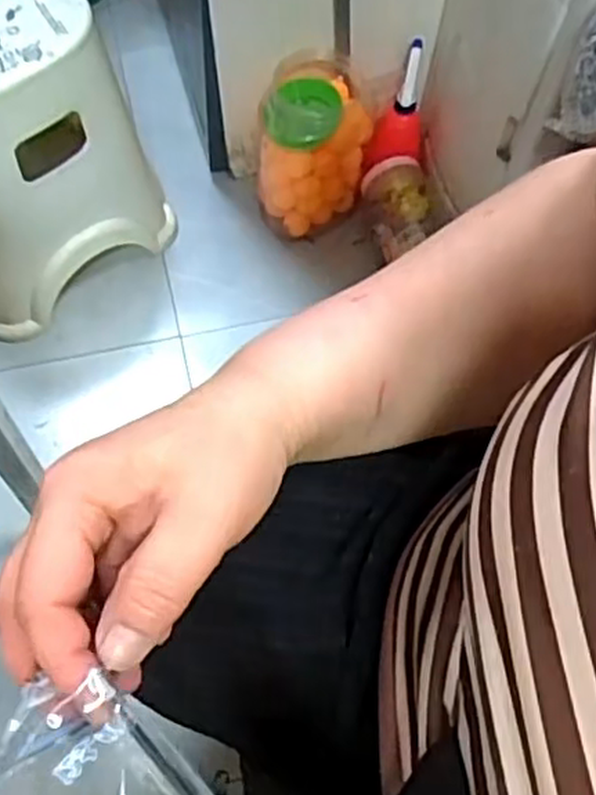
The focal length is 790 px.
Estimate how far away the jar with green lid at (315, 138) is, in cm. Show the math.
Opposite edges: (319, 59), (310, 237)
Physical size: about 25.9 cm
Size in the image = sqrt((319 - 310)^2 + (237 - 59)^2) = 178 px
Depth = focal length * physical size / size in the image = 790 * 25.9 / 178 = 114.9 cm
